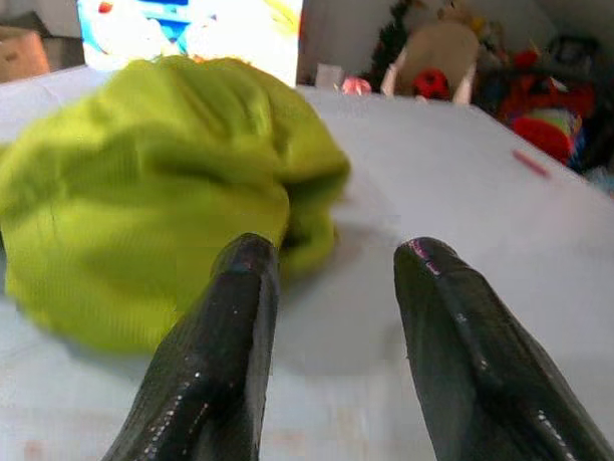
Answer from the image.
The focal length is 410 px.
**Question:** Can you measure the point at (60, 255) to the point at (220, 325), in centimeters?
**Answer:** It's about 11.6 centimeters.

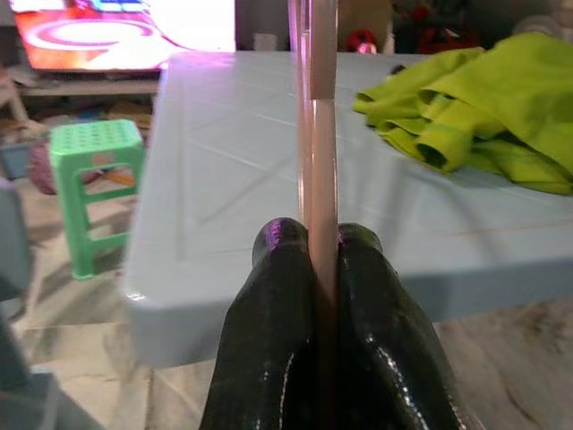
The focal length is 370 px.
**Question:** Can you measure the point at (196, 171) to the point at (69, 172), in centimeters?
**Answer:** It's about 89.0 centimeters.

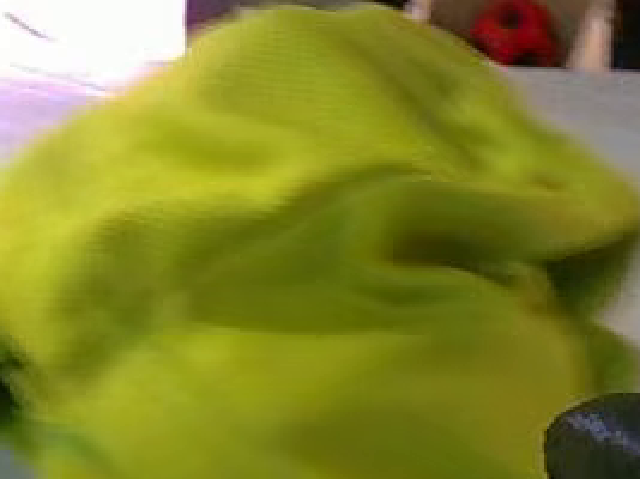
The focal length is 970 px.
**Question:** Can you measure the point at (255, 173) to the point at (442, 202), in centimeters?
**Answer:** It's about 4.0 centimeters.

